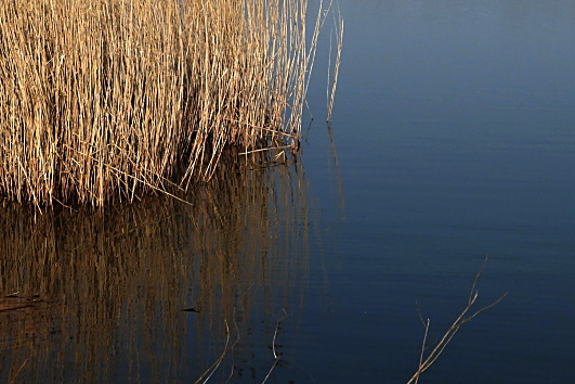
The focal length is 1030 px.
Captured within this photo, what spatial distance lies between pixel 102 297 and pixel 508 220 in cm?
232

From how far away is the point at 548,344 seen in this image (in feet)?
13.8

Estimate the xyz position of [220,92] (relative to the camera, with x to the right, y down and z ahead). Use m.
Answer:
(-0.46, -0.68, 7.07)

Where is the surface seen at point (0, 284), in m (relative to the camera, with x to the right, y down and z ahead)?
(-1.36, 0.43, 4.98)

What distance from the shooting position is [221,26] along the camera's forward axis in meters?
6.87

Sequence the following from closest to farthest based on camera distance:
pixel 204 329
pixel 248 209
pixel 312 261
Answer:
1. pixel 204 329
2. pixel 312 261
3. pixel 248 209

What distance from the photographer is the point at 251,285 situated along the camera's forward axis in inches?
196

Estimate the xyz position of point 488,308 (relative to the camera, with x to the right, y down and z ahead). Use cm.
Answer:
(88, 51, 454)

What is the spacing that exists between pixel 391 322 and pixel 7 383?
158cm

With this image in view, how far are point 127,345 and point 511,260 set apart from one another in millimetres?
1987

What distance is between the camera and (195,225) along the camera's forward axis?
19.4ft

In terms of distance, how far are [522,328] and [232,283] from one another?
1.42 m

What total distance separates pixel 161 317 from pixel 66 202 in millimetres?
1854

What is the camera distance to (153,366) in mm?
4075

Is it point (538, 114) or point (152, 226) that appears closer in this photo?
point (152, 226)

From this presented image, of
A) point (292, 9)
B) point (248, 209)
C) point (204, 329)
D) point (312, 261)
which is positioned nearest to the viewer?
point (204, 329)

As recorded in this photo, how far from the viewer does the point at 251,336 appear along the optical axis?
14.3ft

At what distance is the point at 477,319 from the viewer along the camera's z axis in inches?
175

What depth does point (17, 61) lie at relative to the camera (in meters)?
5.80

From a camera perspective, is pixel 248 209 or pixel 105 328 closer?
pixel 105 328

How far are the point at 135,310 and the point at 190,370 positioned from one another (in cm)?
70

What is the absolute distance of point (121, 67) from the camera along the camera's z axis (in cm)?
618

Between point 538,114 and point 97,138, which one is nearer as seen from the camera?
point 97,138
